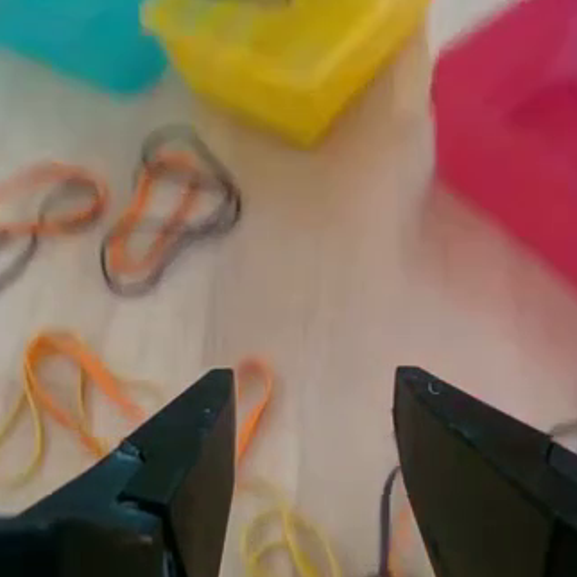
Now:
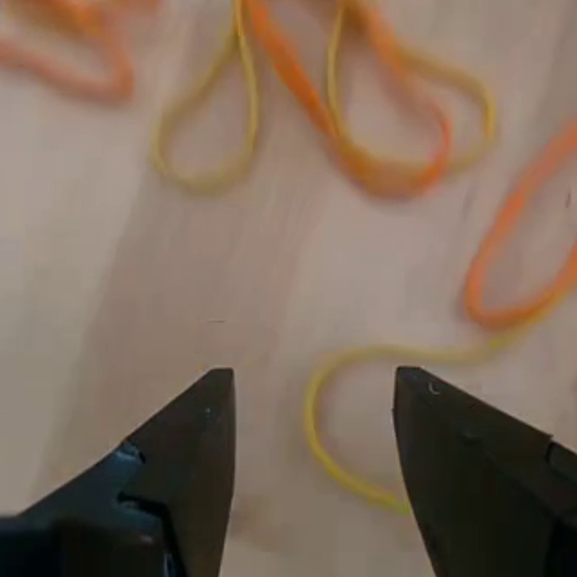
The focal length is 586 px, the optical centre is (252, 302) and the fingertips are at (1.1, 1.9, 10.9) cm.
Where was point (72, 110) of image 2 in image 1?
out of view
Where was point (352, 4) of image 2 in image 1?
[84, 365]
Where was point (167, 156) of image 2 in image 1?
out of view
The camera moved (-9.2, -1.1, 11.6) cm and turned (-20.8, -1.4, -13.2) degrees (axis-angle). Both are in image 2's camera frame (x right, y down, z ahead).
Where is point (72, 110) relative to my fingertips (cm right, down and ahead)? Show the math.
Same point in image 1: out of view, so can't triangulate
Depth by eye: about 16.0 cm
Right of the camera = (x - centre x) * depth / focal length = (72 - 252) * 16.0 / 586 = -4.9 cm
Down from the camera = (y - centre y) * depth / focal length = (110 - 302) * 16.0 / 586 = -5.2 cm
Offset = (right, down, depth) - fingertips = (-4.9, -5.2, 16.0) - (1.1, 1.9, 10.9) = (-6.0, -7.1, 5.1) cm
Between the fingers? no
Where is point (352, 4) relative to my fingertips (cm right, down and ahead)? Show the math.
Same point in image 1: (84, 365)
Lens distortion: small
Corrected for the turn = (84, 365) rotated by (20.8, 1.4, 13.2) degrees = (108, 110)
Disparity in x = 108 - 352 = -244 px
Pixels from centre = 108 - 252 = -144 px
Depth = (focal length * move right - pixels from centre * move ahead) / disparity = (586 * (-9.2) - (-144) * 11.6) / (-244) = (-5391.2 - (-1670.4)) / (-244) = -3720.8 / (-244) = 15.2 cm
Right of the camera = (x - centre x) * depth / focal length = (352 - 252) * 15.2 / 586 = 2.6 cm
Down from the camera = (y - centre y) * depth / focal length = (4 - 302) * 15.2 / 586 = -7.7 cm
Offset = (right, down, depth) - fingertips = (2.6, -7.7, 15.2) - (1.1, 1.9, 10.9) = (1.5, -9.6, 4.3) cm
Between the fingers? no
